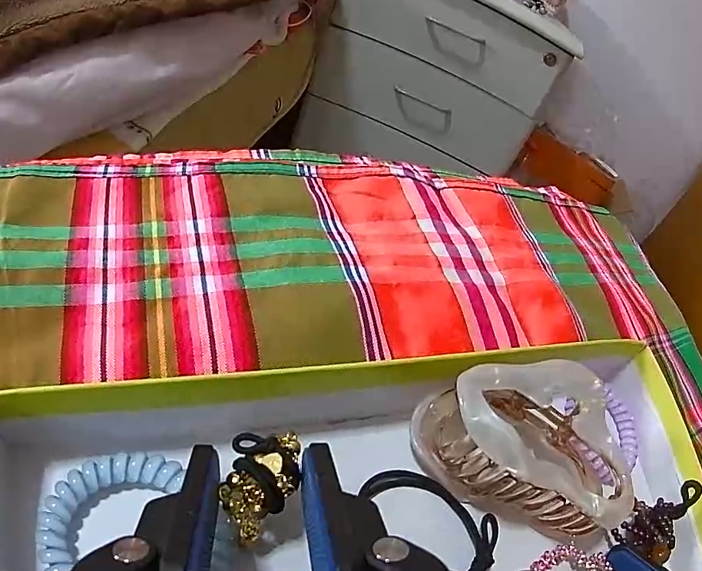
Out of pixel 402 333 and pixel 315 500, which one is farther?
pixel 402 333

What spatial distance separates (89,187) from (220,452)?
0.131m

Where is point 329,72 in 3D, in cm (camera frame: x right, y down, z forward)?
(-2.5, -37.4, 77.2)

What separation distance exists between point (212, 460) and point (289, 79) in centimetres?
73.9

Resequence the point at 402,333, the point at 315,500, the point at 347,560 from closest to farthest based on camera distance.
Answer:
the point at 347,560
the point at 315,500
the point at 402,333

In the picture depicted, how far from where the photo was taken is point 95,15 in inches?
12.21

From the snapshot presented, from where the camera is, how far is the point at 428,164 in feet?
2.770

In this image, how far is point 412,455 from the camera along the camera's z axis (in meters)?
0.156

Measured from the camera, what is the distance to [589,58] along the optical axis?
1016mm

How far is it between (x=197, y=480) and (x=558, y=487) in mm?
109

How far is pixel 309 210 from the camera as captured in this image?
21.6 cm

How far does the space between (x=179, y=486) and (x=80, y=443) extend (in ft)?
0.102

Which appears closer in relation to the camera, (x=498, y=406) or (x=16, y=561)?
(x=16, y=561)

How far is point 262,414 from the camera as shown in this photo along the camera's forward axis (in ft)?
0.432

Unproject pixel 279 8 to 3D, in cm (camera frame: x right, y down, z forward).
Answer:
(-8.2, -40.5, 59.7)

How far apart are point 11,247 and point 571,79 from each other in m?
1.166

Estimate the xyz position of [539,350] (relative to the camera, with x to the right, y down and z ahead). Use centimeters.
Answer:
(7.3, 2.3, 17.1)

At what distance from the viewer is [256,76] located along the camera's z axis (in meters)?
0.630

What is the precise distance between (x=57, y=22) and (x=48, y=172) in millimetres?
221

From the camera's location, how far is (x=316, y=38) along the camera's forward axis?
0.732m

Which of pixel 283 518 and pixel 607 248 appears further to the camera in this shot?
pixel 607 248

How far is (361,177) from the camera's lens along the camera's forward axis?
246 millimetres

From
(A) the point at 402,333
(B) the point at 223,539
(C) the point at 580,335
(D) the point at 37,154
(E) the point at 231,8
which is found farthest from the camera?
(E) the point at 231,8
